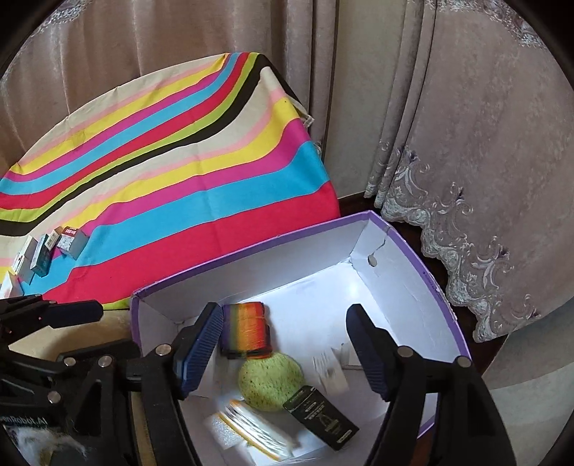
the point at (273, 268) camera distance: 274 millimetres
Euclidean the point at (273, 268)–the point at (309, 245): 53 millimetres
lens-to-point at (194, 68) distance: 432 millimetres
the point at (309, 245) depth (from camera): 264 millimetres
depth of the point at (147, 118): 429 millimetres
estimated depth of the point at (172, 217): 262 millimetres
